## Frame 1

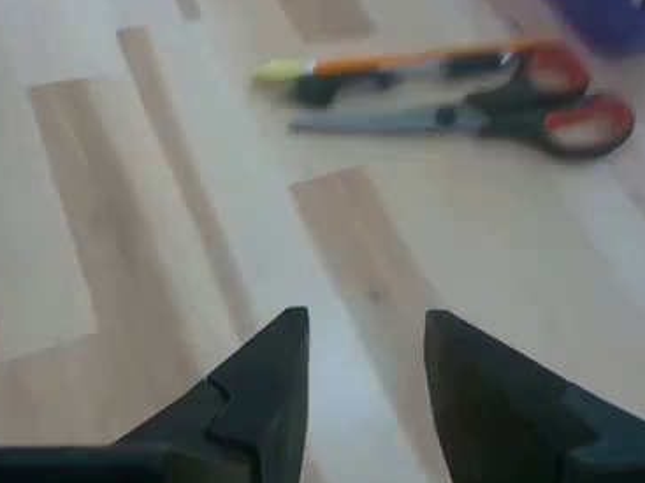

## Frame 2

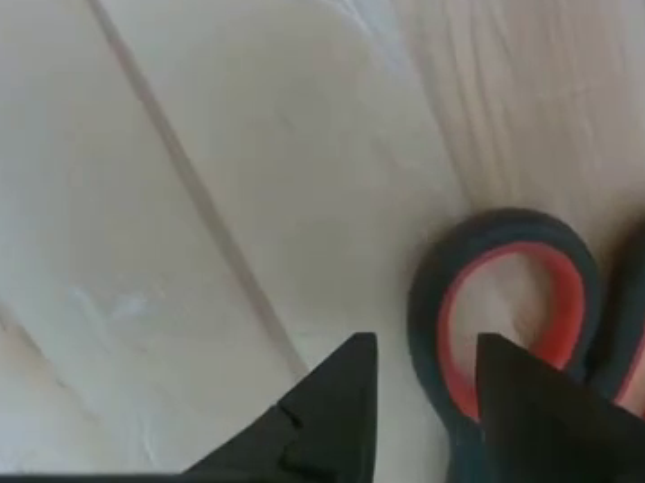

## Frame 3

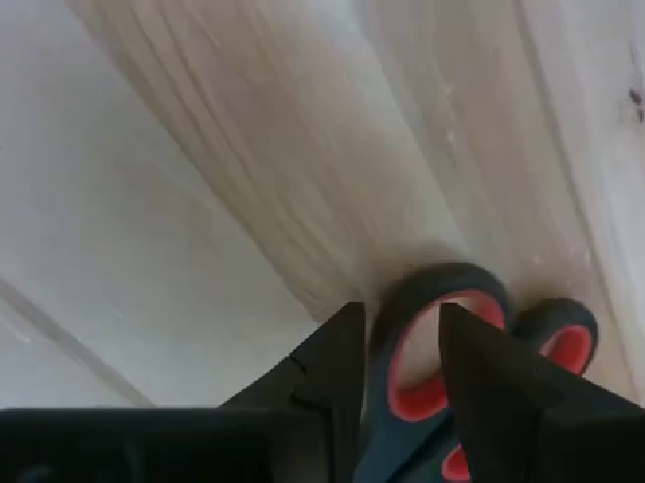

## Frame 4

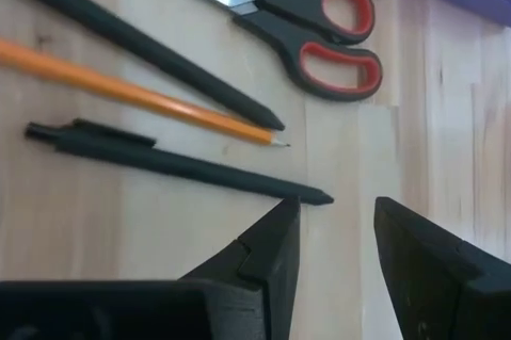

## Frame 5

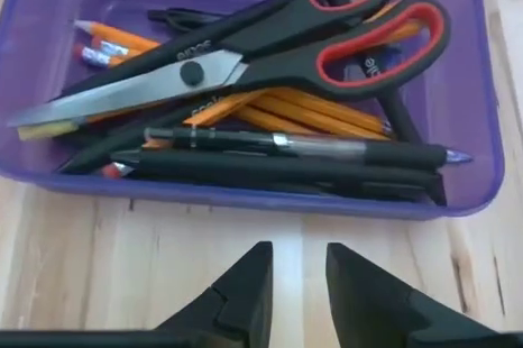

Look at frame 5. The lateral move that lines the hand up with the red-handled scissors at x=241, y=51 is 2.2 cm left.
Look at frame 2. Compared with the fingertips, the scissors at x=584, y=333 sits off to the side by 3.3 cm right.
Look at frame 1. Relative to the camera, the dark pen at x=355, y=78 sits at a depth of 28.2 cm.
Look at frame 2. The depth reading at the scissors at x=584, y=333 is 12.1 cm.
